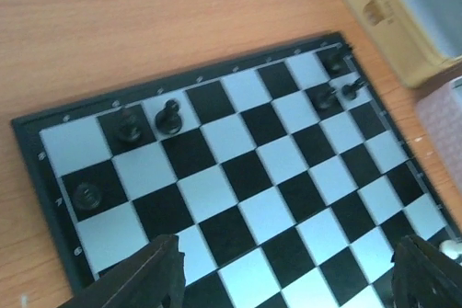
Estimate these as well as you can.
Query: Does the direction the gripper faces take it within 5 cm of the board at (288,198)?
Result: No
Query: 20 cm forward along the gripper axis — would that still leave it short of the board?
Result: No
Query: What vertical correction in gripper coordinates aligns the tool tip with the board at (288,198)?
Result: Down: 8.8 cm
